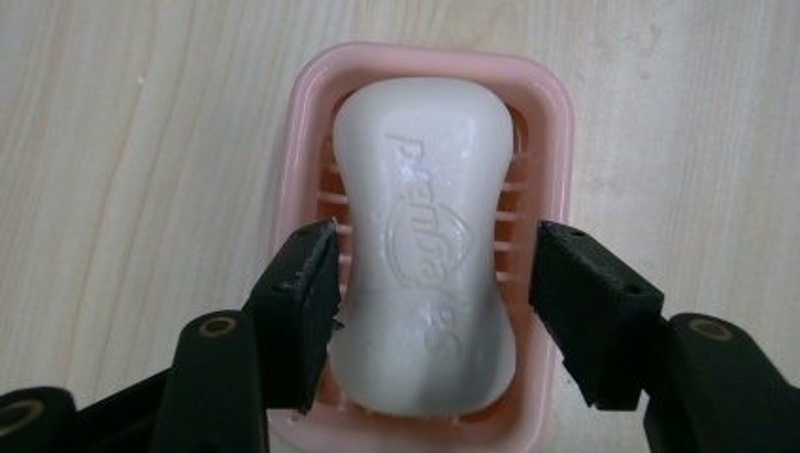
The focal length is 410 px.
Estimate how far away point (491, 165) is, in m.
0.11
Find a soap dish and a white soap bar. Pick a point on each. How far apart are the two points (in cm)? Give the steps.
Soap dish: pixel (340, 427), depth ≈ 11.9 cm
White soap bar: pixel (423, 344), depth ≈ 10.1 cm
Gap across the image ≈ 3.7 cm
Depth gap = 11.9 - 10.1 = 1.8 cm
Straight-line distance = sqrt(gap across the image^2 + depth gap^2) = sqrt(3.7^2 + 1.8^2) = 4.1 cm
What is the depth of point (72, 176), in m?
0.16
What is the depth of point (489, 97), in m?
0.11
